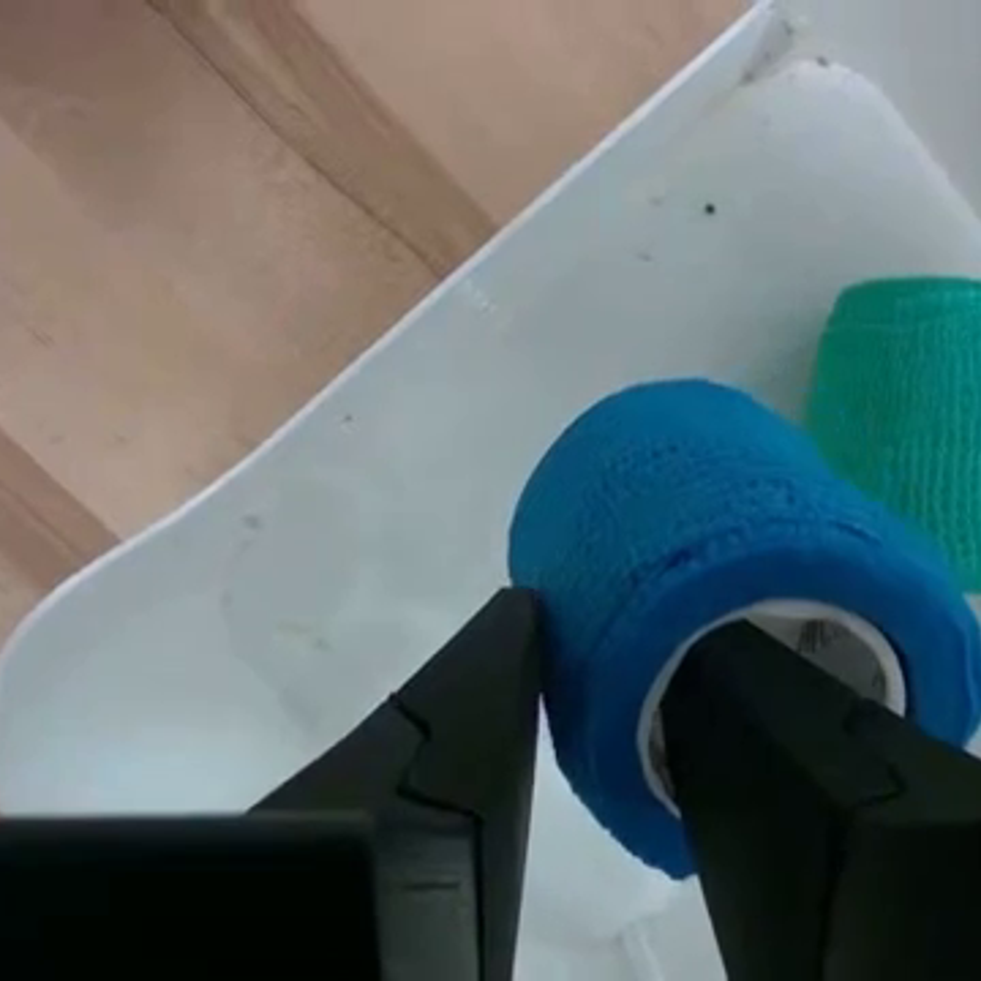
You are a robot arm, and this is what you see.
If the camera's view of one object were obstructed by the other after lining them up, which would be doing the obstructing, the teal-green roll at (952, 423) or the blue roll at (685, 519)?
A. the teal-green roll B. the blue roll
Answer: B.
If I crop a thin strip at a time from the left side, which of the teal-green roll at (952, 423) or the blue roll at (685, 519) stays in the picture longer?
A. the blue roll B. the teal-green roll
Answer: B.
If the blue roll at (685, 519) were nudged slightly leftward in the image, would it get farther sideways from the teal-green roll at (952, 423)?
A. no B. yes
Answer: B.
